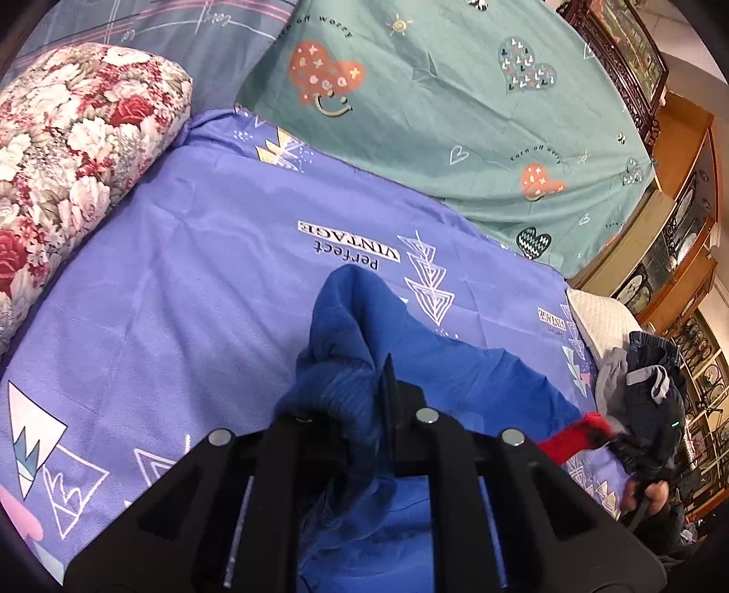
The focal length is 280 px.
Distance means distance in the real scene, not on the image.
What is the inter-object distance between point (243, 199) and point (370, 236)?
210mm

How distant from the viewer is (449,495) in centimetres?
4.7

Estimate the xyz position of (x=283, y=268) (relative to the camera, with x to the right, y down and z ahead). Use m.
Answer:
(-0.102, -0.028, 0.341)

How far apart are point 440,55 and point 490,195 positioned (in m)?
0.348

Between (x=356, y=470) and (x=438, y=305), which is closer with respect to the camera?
(x=356, y=470)

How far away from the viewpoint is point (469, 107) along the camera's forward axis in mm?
465

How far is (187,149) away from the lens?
1.227 feet

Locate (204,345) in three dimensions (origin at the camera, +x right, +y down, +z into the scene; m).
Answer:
(-0.156, 0.052, 0.240)

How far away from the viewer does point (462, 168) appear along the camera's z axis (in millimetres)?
569

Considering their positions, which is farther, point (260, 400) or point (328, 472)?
point (260, 400)

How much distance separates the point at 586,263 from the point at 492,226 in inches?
21.21

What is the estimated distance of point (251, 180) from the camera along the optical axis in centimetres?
39.5

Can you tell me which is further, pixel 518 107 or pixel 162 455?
pixel 518 107

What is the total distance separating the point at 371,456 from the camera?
0.244ft

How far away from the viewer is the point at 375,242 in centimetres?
44.3

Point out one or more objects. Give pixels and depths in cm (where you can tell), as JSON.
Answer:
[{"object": "white pillow", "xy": [602, 319], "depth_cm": 64.7}, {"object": "red cuff", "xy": [578, 434]}, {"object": "green sheet", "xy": [455, 91], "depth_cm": 44.1}, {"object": "purple sheet", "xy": [182, 273], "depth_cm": 26.9}, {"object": "floral pillow", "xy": [69, 150]}, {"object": "pants", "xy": [365, 328]}]

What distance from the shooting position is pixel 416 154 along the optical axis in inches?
21.48

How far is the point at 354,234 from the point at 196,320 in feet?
0.890
